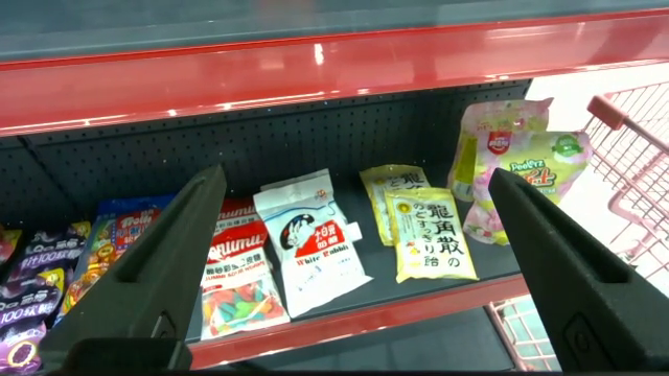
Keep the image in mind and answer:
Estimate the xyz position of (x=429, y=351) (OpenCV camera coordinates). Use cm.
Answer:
(23.8, 39.7, 85.9)

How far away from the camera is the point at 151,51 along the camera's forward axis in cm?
20.4

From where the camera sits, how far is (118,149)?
1.871 feet

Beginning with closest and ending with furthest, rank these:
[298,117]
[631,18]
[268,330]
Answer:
[631,18], [268,330], [298,117]

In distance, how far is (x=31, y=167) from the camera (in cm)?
55.7

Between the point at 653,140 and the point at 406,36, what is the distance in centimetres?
47.6

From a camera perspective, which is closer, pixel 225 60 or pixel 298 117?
pixel 225 60

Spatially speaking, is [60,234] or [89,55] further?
[60,234]

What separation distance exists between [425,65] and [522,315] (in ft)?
3.021

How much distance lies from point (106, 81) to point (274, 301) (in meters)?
0.393

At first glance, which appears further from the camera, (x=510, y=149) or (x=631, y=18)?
(x=510, y=149)

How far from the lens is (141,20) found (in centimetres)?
23.8

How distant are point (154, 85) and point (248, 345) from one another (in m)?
0.413

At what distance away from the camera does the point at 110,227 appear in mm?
583

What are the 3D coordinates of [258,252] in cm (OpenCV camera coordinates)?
(-11.9, 9.2, 54.0)

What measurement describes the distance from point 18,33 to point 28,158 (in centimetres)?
43.5

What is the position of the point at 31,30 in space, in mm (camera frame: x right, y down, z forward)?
(-198, -107, 224)

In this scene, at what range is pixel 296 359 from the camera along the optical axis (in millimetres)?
840

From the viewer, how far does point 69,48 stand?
7.96 inches

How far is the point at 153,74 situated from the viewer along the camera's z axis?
0.678ft

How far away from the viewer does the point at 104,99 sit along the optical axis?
0.206 metres

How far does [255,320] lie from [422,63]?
42.5 cm

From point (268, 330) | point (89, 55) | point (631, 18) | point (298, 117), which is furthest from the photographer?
point (298, 117)
